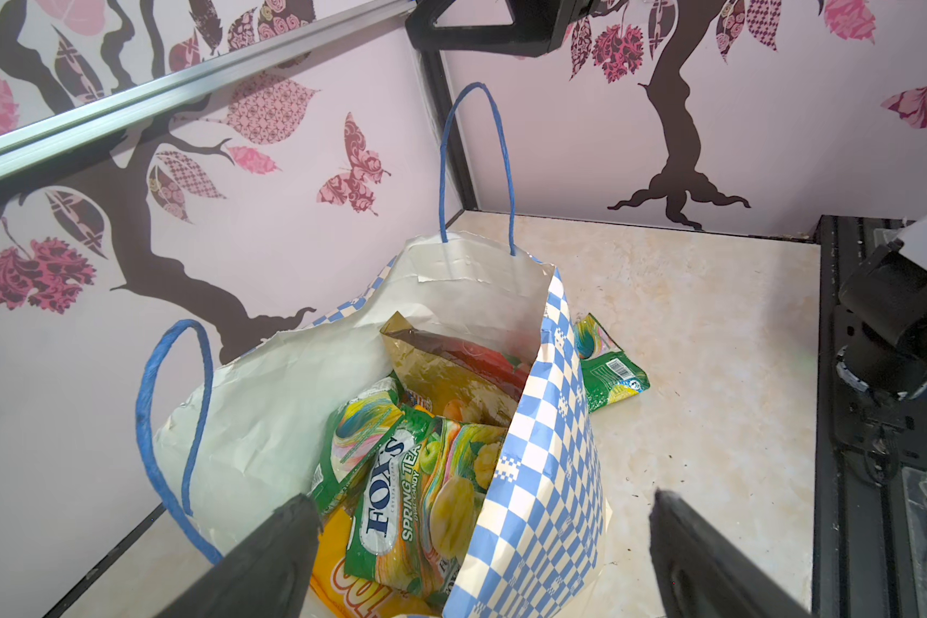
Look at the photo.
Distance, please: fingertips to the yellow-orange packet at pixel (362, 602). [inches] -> 10.3 in.
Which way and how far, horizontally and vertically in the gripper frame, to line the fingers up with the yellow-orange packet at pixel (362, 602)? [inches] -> Left 3.5 in and down 9.0 in.
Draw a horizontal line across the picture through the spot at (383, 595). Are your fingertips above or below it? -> Above.
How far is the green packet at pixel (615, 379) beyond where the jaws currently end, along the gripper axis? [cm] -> 31.2 cm.
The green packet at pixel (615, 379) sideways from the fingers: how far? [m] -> Right 0.176 m.
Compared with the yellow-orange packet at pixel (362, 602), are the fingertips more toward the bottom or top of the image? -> Top.
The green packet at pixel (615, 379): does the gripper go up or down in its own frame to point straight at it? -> Down.
